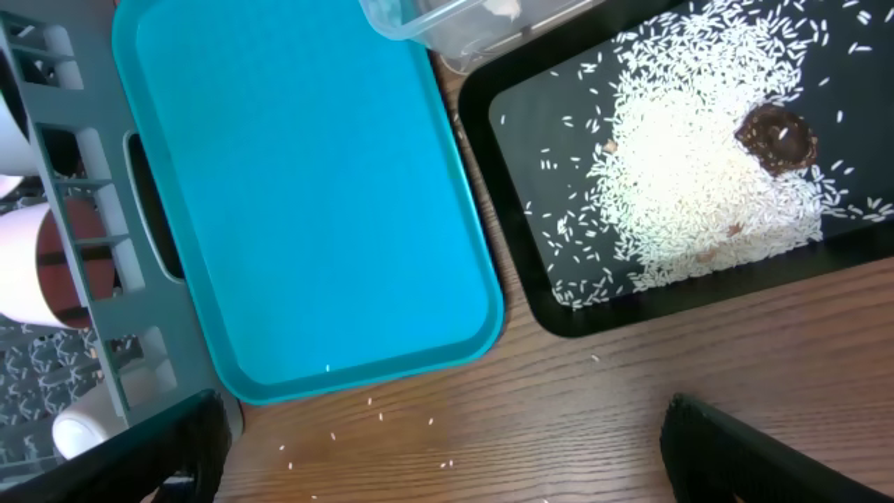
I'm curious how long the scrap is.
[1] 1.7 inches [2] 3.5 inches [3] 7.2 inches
[1]
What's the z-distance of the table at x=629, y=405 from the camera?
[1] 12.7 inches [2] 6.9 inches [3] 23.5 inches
[1]
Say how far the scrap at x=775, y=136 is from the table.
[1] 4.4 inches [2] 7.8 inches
[2]
